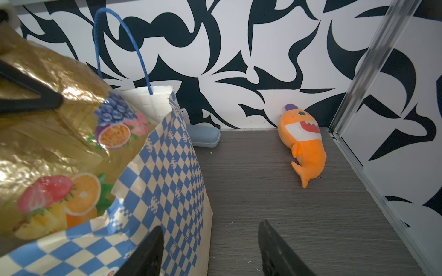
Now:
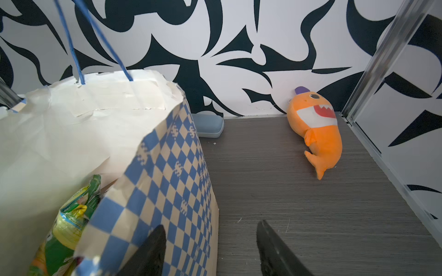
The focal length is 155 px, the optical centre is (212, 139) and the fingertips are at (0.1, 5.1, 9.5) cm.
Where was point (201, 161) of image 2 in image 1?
[193, 162]
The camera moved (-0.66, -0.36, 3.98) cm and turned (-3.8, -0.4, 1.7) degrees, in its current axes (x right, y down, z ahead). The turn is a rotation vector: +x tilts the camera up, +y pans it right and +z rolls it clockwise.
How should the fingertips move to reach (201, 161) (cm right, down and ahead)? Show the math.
Same point in image 1: (193, 162)
Lens distortion: small
With the camera's turn undone = (193, 162) rotated by (3.8, 0.4, -1.7) degrees = (195, 152)
Shift in y = 152 − 161 = -9 px, too small to triangulate
Depth ≈ 16.2 cm
Right of the camera = (x − centre x) × depth / focal length = (201 − 212) × 16.2 / 155 = -1.1 cm
Down from the camera = (y − centre y) × depth / focal length = (161 − 139) × 16.2 / 155 = 2.3 cm
Offset = (right, down, depth) − fingertips = (-1.1, 2.3, 16.2) − (0.1, 5.1, 9.5) = (-1.2, -2.8, 6.7) cm
Between the fingers? no
